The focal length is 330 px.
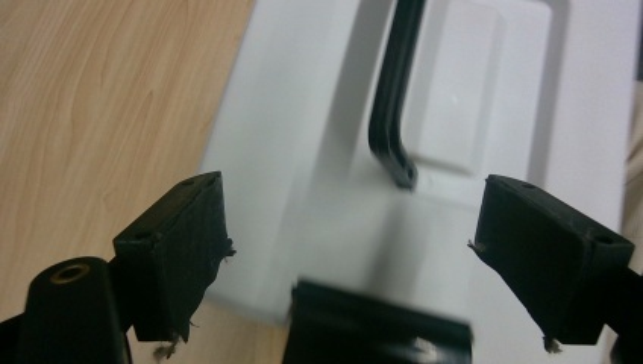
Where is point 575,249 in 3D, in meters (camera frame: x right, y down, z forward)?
(0.052, 0.014, 0.067)

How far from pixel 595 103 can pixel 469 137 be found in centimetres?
7.1

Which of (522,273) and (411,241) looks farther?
(411,241)

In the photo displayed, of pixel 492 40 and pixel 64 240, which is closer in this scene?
pixel 492 40

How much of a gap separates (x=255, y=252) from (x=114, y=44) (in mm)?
294

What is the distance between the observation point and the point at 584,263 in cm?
6.5

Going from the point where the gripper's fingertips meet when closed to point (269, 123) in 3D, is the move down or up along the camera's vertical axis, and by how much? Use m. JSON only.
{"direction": "up", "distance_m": 0.033}

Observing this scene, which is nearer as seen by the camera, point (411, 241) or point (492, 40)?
point (411, 241)

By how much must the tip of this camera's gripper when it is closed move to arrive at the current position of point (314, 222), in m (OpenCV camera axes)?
(-0.012, 0.009, 0.022)

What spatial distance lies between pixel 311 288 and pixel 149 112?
9.91 inches

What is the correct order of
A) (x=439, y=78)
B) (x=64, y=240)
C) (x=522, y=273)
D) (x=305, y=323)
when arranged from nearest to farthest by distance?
1. (x=522, y=273)
2. (x=305, y=323)
3. (x=439, y=78)
4. (x=64, y=240)

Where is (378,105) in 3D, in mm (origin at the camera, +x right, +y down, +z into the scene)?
(18, -25, 108)

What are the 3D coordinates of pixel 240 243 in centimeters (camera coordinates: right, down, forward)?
(-3.3, 2.5, 13.2)

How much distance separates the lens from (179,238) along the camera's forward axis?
7.3cm

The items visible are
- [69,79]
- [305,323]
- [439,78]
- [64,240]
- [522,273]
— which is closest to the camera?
[522,273]

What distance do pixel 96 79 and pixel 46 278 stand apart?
1.026 feet

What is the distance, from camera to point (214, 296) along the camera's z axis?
0.412ft

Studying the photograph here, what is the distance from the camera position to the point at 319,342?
122 mm

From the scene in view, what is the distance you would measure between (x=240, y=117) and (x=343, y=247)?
0.073 m

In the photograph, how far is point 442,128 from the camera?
144mm

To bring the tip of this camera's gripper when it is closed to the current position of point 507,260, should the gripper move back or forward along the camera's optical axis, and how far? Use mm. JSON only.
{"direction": "back", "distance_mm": 26}

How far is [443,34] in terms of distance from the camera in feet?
0.505

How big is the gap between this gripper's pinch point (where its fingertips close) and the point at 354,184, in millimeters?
27

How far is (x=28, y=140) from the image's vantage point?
0.295 m

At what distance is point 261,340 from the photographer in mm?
262

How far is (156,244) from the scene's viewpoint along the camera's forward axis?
65 millimetres
